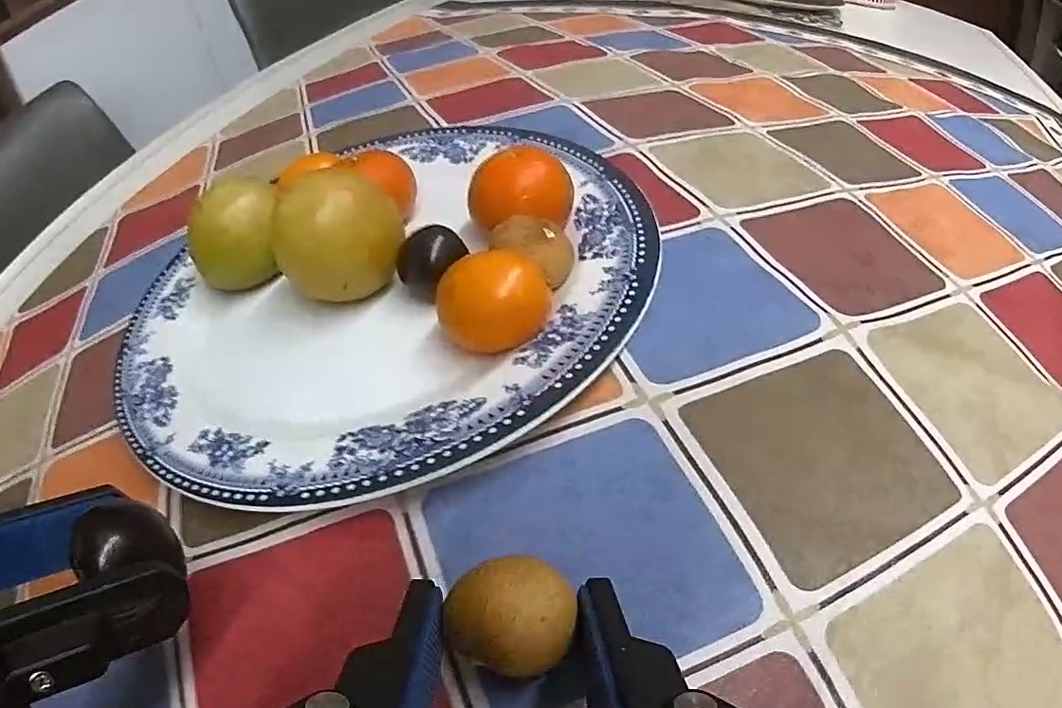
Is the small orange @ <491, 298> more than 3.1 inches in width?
No.
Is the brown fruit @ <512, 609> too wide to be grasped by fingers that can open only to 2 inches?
No.
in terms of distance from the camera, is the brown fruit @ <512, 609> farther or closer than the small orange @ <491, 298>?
closer
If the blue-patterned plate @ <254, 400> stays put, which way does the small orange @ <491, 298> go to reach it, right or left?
left
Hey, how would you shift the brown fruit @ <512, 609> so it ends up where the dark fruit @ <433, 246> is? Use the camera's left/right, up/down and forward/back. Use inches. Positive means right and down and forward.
(-1.0, -3.8, 3.2)
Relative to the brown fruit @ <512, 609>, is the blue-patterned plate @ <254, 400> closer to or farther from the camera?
farther
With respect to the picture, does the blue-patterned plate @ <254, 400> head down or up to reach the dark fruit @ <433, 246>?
up
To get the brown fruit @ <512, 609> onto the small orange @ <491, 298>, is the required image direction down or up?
up
